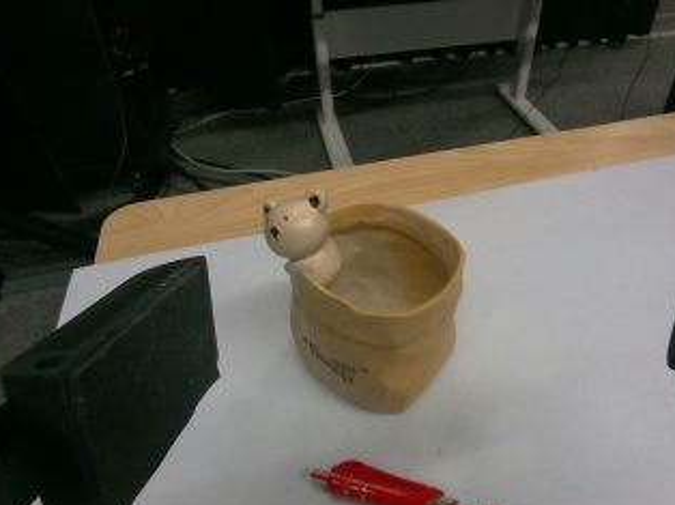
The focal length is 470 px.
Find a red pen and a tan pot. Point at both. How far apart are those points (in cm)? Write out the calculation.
Red pen: pixel (355, 480), depth ~ 20.0 cm
Tan pot: pixel (370, 319), depth ~ 18.2 cm
Offset across the image ~ 7.3 cm
Depth offset = 20.0 - 18.2 = 1.8 cm
Total distance = sqrt(offset across the image**2 + depth offset**2) = sqrt(7.3**2 + 1.8**2) = 7.5 cm
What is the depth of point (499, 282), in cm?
29.7
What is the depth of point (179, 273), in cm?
8.1
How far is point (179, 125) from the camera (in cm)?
171.1
